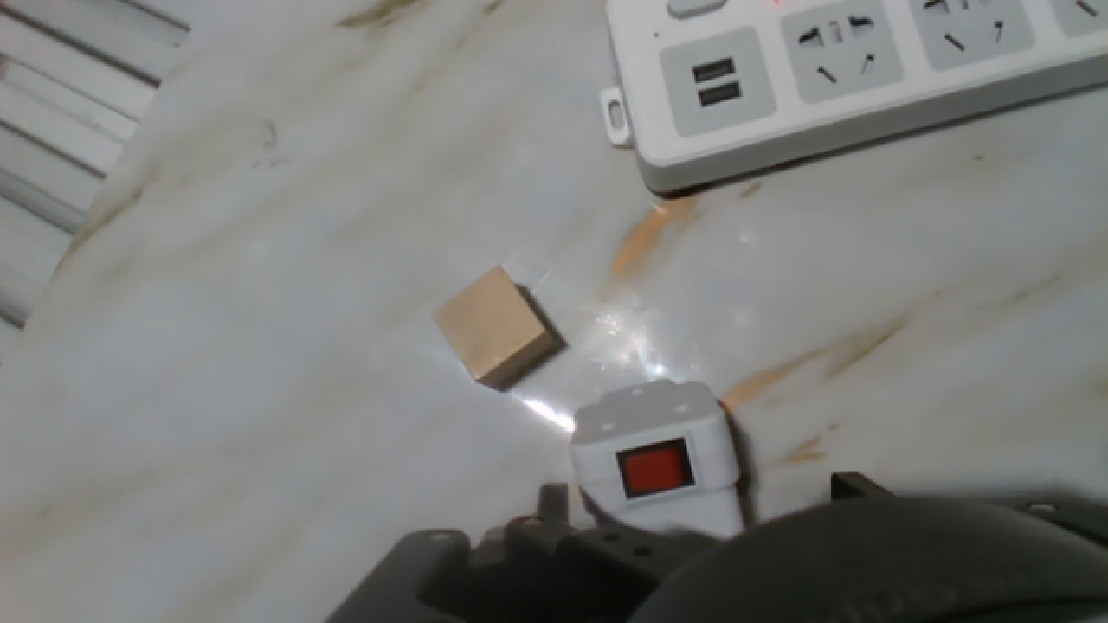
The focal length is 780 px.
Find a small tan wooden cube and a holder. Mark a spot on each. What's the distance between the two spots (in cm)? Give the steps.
Small tan wooden cube: at (497, 324), depth ≈ 26.7 cm
Holder: at (655, 459), depth ≈ 20.7 cm
Difference across the image ≈ 5.8 cm
Depth difference = 26.7 - 20.7 = 6.0 cm
Distance = √(difference across the image² + depth difference²) = √(5.8² + 6.0²) = 8.3 cm
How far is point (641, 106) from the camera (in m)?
0.271
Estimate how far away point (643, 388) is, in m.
0.262
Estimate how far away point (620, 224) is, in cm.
29.7
